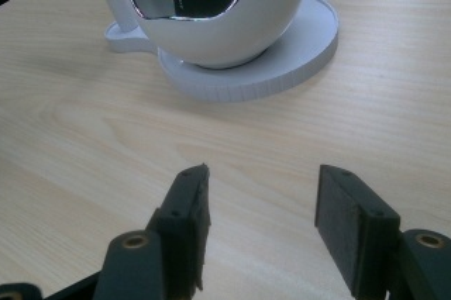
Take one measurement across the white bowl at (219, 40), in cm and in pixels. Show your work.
True span ≈ 9.9 cm
Edge pixels: (147, 34), (281, 34)
Span in pixels = 281 − 147 = 134 px
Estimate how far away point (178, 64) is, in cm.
27.5
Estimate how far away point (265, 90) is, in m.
0.239
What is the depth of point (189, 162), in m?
0.219
